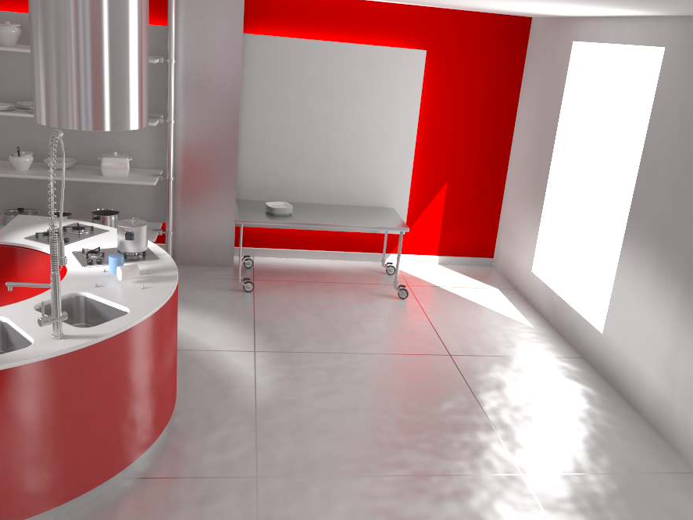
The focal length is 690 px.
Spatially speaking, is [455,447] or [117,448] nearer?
[117,448]

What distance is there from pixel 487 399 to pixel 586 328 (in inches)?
49.9

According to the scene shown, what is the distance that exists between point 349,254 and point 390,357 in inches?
88.5

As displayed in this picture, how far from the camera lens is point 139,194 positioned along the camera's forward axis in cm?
655

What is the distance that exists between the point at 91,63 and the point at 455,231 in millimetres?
4510

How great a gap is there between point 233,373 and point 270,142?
2.58 meters

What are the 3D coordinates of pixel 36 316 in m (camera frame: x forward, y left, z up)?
(3.34, 1.49, -0.27)

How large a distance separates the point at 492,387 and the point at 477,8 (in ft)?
10.8

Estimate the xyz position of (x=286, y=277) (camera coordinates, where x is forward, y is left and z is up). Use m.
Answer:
(6.70, 0.58, -0.17)

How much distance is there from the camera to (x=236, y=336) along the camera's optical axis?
5350 mm

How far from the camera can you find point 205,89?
6.25 metres

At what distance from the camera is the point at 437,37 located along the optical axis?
22.1ft

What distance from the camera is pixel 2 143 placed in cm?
624

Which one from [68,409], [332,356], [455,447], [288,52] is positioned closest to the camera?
[68,409]

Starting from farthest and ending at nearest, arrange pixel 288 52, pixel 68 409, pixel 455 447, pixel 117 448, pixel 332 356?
pixel 288 52 > pixel 332 356 > pixel 455 447 > pixel 117 448 > pixel 68 409

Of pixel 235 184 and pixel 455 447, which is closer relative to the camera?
pixel 455 447

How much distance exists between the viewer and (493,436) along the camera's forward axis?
4321 millimetres

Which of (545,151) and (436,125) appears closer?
(545,151)

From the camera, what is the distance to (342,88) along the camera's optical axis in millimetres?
6472

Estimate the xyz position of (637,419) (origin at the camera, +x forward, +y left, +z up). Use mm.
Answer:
(4680, -1964, -1077)

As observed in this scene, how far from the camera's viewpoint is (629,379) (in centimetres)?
488

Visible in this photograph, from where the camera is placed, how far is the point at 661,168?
459 centimetres

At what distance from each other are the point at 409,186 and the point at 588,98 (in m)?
1.84
